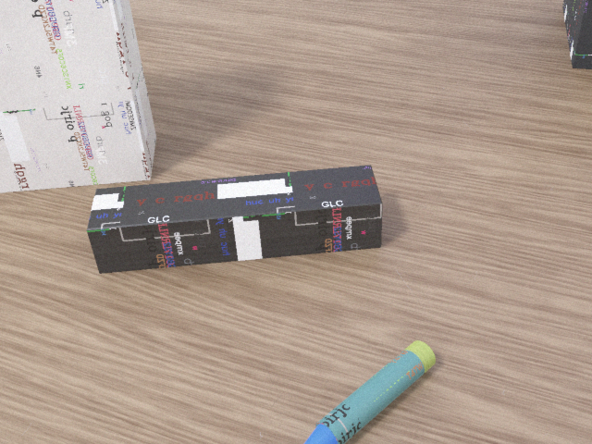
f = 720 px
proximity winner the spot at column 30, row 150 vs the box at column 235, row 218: The box at column 235, row 218
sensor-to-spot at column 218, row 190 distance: 47.1 cm
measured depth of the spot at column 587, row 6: 62.0 cm
